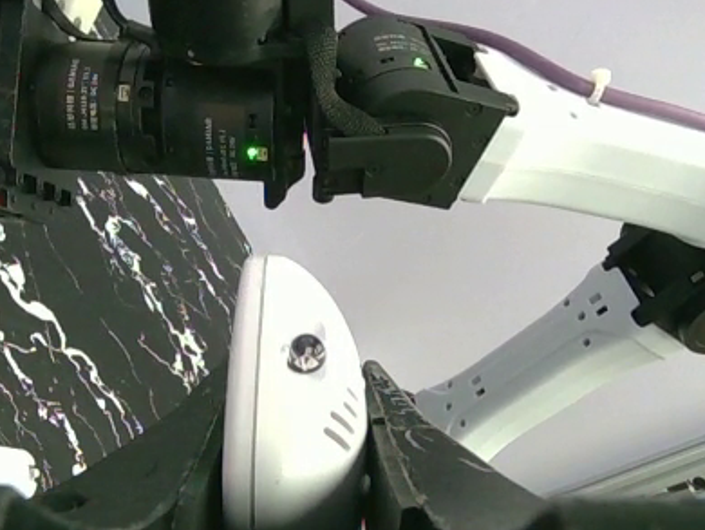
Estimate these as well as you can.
For this image, determine the depth of the surface at 221,227. 76 centimetres
Along the viewing direction, how far away is the small green light @ 255,154? 29 centimetres
In this picture, how far from the camera is the surface at 479,170? 33 centimetres
What depth does the camera see the surface at 499,183 at? 34 centimetres
the depth at the surface at 31,46? 28 centimetres
From this vantage point, how far off is the surface at 317,78? 28 centimetres
Please tell me the depth of the surface at 134,259 as seen from the camera. 56 centimetres
Let me know the depth of the surface at 633,442. 88 centimetres
